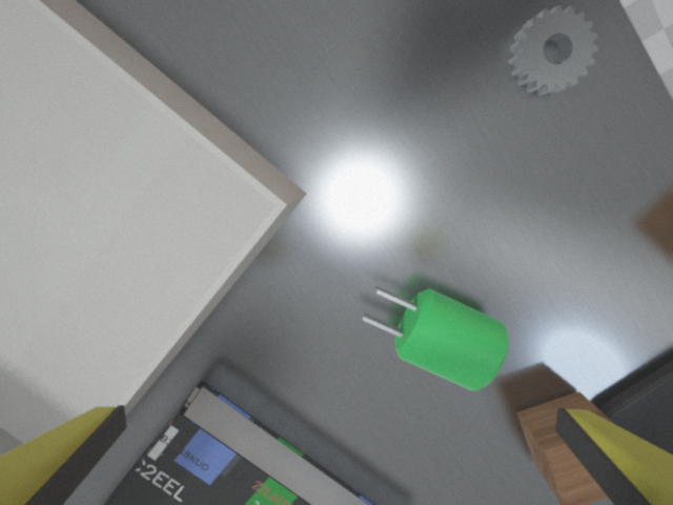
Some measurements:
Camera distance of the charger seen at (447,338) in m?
0.160 metres
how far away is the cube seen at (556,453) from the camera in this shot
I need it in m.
0.166 metres
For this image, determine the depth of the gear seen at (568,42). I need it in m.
0.158 metres
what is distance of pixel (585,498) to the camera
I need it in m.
0.169 metres
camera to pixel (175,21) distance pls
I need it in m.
0.167 metres
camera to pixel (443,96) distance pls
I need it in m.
0.169 metres
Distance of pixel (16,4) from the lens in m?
0.164 metres
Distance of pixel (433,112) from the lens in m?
0.171 metres
